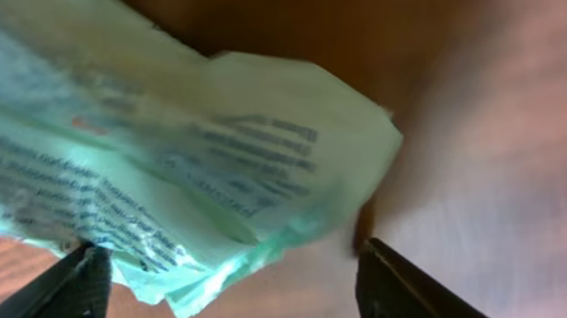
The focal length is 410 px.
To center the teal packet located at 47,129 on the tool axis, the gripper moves 3.9 cm to the left and 3.1 cm up.
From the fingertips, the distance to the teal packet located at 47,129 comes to 5.0 cm.
